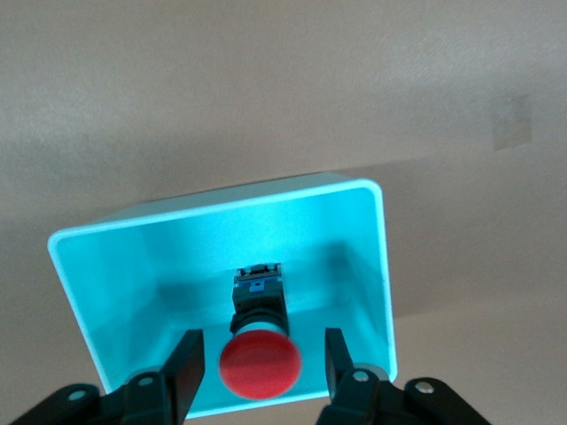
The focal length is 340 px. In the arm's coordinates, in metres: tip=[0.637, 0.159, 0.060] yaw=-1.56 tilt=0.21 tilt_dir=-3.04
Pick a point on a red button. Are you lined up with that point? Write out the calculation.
Red button: pixel (260, 360)
Going straight down, the gripper lands at: (264, 346)
Offset right in the picture ≈ -0.001 m
Offset up in the picture ≈ 0.002 m
Picture right, in the arm's axes = (cos(yaw), sin(yaw)) = (cos(-1.56), sin(-1.56)) = (0.011, -1.000)
Picture up, in the arm's axes = (-sin(yaw), cos(yaw)) = (1.000, 0.011)
Move = offset right · picture right + offset up · picture up = -0.001 · (0.011, -1.000) + 0.002 · (1.000, 0.011) = (0.002, 0.001) m
Goal = tip + move = (0.637, 0.159) + (0.002, 0.001) = (0.639, 0.160) m
Distance to move = √(0.002² + 0.001²) = 0.002 m
Lined up (within 0.02 m)? 0.002 < 0.02, so yes
